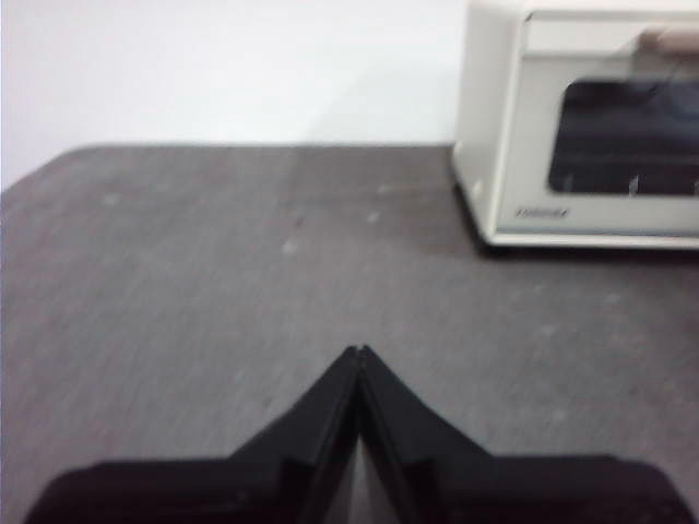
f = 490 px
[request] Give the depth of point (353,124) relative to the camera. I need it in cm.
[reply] 71.0
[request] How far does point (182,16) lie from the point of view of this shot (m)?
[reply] 0.639
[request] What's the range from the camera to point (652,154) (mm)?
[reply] 367
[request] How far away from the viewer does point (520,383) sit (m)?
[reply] 0.300
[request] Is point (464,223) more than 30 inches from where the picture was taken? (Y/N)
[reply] N.
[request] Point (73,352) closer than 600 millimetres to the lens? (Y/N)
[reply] Y.
